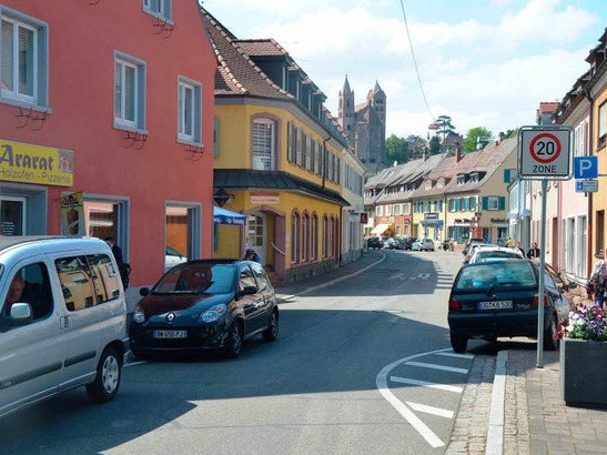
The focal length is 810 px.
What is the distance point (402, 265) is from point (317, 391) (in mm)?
42445

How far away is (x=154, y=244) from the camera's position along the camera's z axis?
19.7 metres

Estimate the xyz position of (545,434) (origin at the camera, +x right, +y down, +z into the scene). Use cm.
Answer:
(205, 175, 690)

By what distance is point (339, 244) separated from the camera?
5067cm

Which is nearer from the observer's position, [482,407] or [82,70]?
[482,407]

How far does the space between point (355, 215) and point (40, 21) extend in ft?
136

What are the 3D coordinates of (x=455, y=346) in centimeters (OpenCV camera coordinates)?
(251, 197, 1345)

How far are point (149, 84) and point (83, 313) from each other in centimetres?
1184

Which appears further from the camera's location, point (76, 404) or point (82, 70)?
point (82, 70)

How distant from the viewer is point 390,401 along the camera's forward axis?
29.8 ft

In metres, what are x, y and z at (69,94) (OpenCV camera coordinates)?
(-4.63, -2.62, 16.03)

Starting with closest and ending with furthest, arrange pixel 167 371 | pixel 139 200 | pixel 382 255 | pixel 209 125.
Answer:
1. pixel 167 371
2. pixel 139 200
3. pixel 209 125
4. pixel 382 255

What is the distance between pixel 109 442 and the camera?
7.05m

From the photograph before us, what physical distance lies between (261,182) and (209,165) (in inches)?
348

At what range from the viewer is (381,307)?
2266 cm

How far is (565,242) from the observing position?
32.2m

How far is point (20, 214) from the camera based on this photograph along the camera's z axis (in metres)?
15.1

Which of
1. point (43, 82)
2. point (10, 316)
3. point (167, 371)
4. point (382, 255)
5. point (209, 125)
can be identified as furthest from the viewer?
point (382, 255)

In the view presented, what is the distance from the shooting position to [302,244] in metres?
37.3

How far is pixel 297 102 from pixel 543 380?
25.1 meters

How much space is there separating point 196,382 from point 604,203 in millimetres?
16011

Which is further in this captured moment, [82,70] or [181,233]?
[181,233]

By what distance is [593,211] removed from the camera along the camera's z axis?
81.9ft
